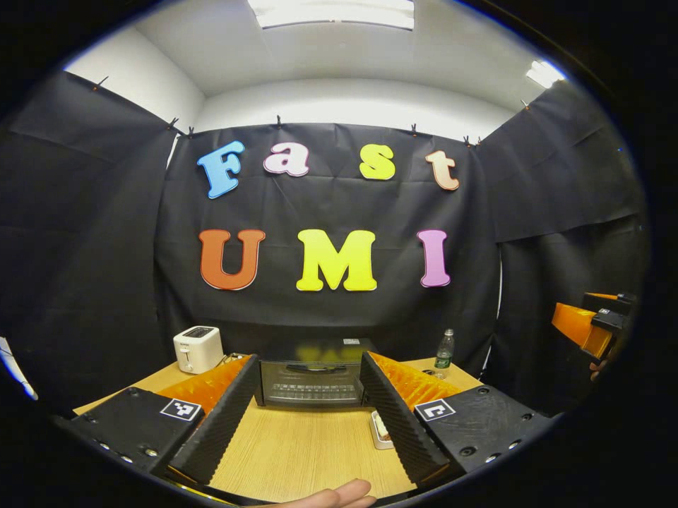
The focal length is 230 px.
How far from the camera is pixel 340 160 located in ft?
3.248

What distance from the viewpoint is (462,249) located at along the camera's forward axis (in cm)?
94.2

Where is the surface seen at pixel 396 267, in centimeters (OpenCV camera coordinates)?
(24.3, 6.4, 92.6)

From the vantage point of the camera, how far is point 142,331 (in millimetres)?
633

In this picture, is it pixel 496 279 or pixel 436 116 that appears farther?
pixel 436 116

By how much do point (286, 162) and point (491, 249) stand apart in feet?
3.550

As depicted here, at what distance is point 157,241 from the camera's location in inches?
30.96

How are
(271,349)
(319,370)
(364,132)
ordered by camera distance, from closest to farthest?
1. (319,370)
2. (271,349)
3. (364,132)

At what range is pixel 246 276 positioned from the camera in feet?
2.832

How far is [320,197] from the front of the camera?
955 mm

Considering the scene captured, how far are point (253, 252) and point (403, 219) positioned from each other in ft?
2.175

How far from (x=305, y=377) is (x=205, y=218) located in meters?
0.853

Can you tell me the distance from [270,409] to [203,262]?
2.366 feet

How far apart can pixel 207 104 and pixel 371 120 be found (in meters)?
1.286

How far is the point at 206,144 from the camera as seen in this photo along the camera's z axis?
0.925 m

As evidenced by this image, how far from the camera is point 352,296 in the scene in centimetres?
88.9

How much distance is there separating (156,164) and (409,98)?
1.665 metres

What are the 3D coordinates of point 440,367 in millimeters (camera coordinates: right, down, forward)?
(341, 411, 591)

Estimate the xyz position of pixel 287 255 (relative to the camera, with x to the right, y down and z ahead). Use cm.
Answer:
(-20.7, 0.8, 89.7)

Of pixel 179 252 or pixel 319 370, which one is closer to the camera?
pixel 319 370

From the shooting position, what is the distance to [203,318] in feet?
2.641

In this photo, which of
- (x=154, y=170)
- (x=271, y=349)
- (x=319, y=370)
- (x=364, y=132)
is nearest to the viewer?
(x=319, y=370)

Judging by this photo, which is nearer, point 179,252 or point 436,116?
point 179,252
